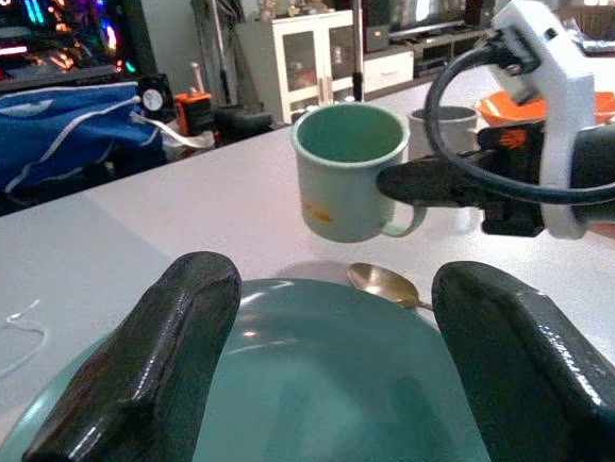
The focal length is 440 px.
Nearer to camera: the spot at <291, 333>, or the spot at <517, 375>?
The spot at <517, 375>

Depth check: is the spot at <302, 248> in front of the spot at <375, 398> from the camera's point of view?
No

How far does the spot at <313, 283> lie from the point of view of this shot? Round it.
0.29 m

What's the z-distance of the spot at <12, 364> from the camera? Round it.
0.29 m

